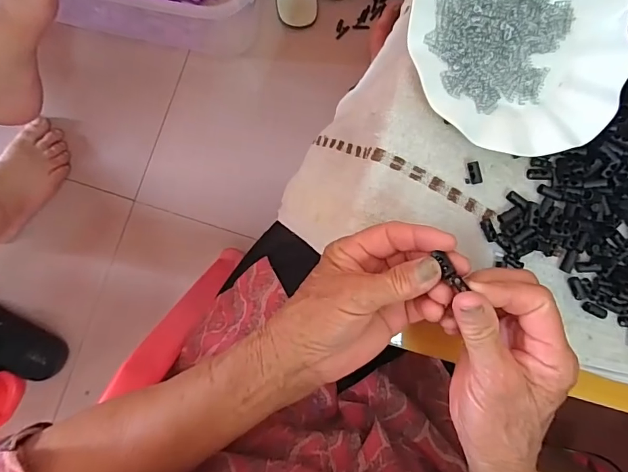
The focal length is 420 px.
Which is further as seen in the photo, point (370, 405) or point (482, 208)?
point (370, 405)

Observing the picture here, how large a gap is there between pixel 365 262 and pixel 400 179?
8.2 centimetres

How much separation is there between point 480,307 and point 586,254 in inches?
6.58

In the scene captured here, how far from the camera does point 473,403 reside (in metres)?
0.254

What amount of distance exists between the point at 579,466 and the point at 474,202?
698mm

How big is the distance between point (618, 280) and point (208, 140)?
2.315 feet

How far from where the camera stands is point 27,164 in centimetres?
74.9

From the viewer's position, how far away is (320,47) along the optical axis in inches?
31.27

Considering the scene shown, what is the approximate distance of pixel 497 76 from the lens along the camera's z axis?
315 mm

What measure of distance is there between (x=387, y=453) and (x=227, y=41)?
0.721 m

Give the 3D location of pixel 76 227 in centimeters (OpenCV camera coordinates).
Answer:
(-42.3, -2.1, 79.7)

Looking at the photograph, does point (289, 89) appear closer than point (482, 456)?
No

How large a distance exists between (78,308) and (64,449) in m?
0.591

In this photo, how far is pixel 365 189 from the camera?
0.328 metres

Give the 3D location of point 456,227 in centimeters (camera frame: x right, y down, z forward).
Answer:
(11.8, -0.8, 33.3)

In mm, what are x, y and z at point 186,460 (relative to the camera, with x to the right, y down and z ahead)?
(-79, 140, 291)

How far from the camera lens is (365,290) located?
26.3 centimetres

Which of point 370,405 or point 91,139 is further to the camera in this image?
point 91,139

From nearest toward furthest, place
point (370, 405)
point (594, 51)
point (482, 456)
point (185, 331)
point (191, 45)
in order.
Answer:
point (482, 456) < point (594, 51) < point (370, 405) < point (185, 331) < point (191, 45)

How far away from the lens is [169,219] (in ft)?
2.722

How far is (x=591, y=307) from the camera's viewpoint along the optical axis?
33.4 cm

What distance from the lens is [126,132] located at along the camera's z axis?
0.790 m

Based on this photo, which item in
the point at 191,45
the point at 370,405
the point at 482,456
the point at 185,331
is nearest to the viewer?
the point at 482,456
